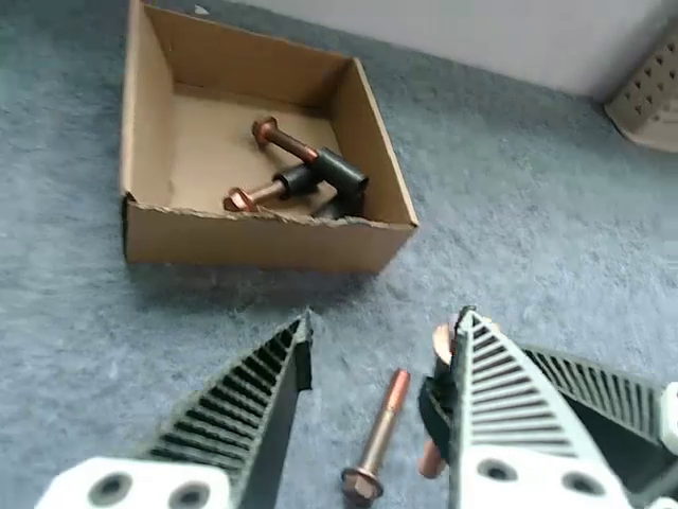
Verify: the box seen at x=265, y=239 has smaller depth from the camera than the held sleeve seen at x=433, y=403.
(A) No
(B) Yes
A
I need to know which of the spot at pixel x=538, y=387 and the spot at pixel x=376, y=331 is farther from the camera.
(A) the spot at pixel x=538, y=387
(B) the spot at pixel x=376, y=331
B
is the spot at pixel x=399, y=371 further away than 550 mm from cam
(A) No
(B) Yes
A
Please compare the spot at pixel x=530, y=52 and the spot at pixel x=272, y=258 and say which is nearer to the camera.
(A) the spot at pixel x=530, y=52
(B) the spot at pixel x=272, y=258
B
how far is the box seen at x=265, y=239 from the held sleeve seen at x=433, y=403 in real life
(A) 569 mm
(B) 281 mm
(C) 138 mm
C
